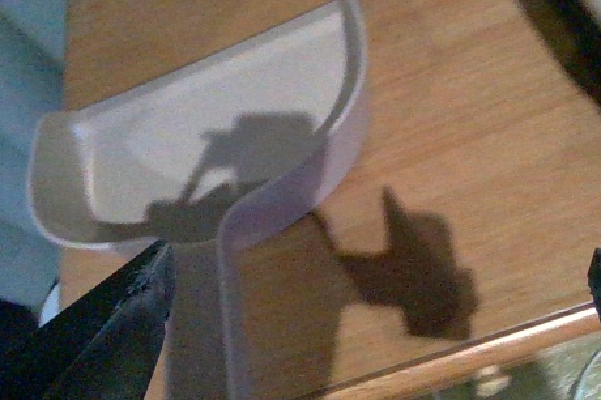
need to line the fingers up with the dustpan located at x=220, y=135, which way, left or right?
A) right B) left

B)

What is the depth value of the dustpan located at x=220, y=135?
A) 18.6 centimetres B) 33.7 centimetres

B)

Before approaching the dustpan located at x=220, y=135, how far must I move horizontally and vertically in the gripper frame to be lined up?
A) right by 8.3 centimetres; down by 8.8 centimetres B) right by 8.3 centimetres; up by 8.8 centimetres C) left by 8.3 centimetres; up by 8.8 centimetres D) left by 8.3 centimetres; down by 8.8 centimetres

D)

